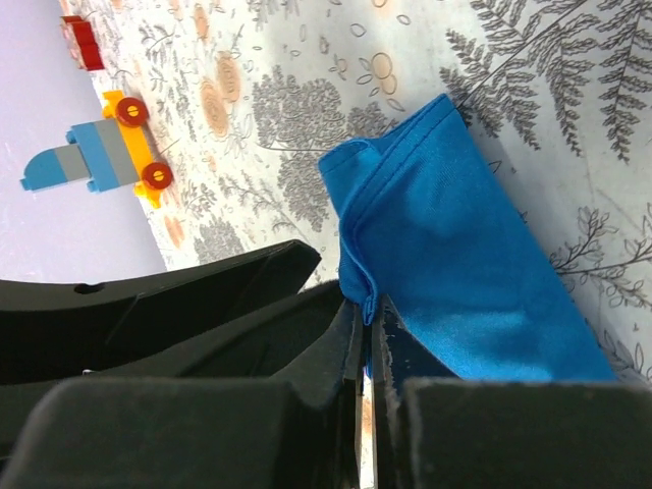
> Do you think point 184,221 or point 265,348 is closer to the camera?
point 265,348
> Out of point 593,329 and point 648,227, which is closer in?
point 648,227
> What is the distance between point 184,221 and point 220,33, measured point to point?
26.1 centimetres
